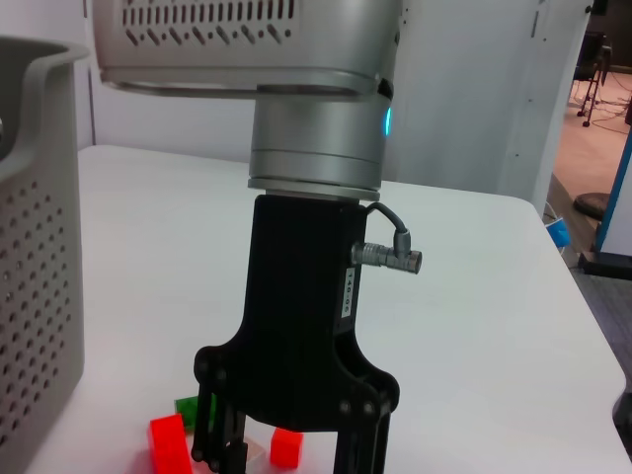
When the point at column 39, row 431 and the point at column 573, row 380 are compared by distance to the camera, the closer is the point at column 39, row 431.
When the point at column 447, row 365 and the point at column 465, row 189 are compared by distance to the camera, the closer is the point at column 447, row 365.
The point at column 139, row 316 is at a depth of 432 mm.
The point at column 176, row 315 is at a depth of 437 mm.
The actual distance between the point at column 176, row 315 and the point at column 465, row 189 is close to 560 mm.
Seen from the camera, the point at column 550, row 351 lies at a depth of 441 mm.
